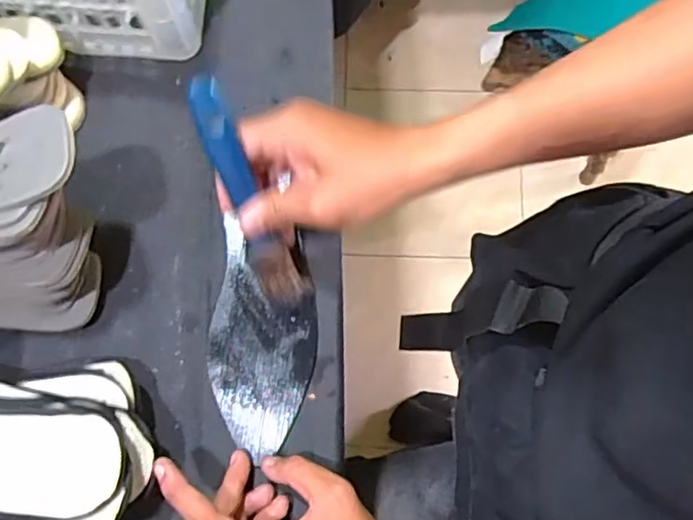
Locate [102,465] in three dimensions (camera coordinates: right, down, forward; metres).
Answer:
(-0.141, 0.119, 0.360)

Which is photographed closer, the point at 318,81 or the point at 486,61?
the point at 318,81

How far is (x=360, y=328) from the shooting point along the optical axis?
1244 millimetres

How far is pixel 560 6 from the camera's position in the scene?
3.818 ft

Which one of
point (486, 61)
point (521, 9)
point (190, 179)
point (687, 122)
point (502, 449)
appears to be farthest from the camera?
point (486, 61)

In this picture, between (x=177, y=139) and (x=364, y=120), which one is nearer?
(x=364, y=120)

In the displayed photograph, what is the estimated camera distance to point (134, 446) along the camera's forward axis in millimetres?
387

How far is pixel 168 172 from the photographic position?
0.48m

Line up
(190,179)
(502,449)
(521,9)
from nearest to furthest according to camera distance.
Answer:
(502,449), (190,179), (521,9)

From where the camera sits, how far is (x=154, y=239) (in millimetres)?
462

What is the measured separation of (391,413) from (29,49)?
0.97 metres

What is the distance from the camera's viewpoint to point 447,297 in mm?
1244

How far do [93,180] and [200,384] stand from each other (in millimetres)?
175

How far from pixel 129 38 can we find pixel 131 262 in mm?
181

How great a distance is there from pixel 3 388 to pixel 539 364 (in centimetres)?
33.5

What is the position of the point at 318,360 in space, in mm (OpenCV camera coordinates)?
(-20, 71, 442)

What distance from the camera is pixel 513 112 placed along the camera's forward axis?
36.6 cm

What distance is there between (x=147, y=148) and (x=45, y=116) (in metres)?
0.12

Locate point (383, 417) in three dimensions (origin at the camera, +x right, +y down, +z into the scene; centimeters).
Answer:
(7.4, 31.2, 123.7)

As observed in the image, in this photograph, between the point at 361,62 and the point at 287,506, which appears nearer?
the point at 287,506

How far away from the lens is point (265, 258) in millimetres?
421

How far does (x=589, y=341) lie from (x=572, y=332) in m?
0.01

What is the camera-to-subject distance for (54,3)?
17.85 inches
